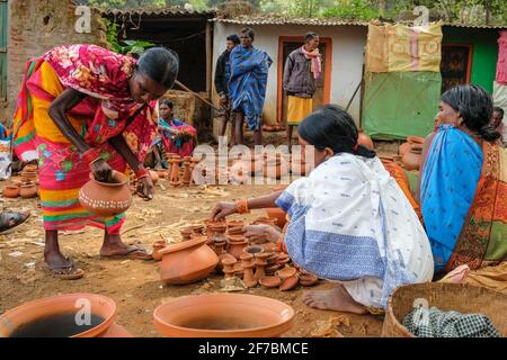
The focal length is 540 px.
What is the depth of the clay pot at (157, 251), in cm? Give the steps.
Endpoints: (161, 239), (153, 259)
True size: about 16.9 cm
Size in pixels = sqrt((161 - 153)^2 + (259 - 239)^2) = 22 px
Depth = focal length * true size / size in pixels = 540 * 16.9 / 22 = 414.8 cm
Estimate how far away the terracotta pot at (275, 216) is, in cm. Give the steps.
Endpoints: (266, 208), (284, 225)
True size: about 20.0 cm
Size in pixels = sqrt((284 - 266)^2 + (225 - 208)^2) = 25 px
Depth = focal length * true size / size in pixels = 540 * 20.0 / 25 = 432.0 cm
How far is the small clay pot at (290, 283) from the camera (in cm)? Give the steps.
Endpoints: (278, 288), (299, 279)
True size: about 13.9 cm
Size in pixels = sqrt((299 - 278)^2 + (288 - 279)^2) = 23 px
Depth = focal length * true size / size in pixels = 540 * 13.9 / 23 = 326.3 cm
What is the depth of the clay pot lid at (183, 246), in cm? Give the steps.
Endpoints: (159, 252), (207, 238)
True size: about 31.9 cm
Size in pixels = sqrt((207 - 159)^2 + (252 - 238)^2) = 50 px
Depth = focal length * true size / size in pixels = 540 * 31.9 / 50 = 344.5 cm
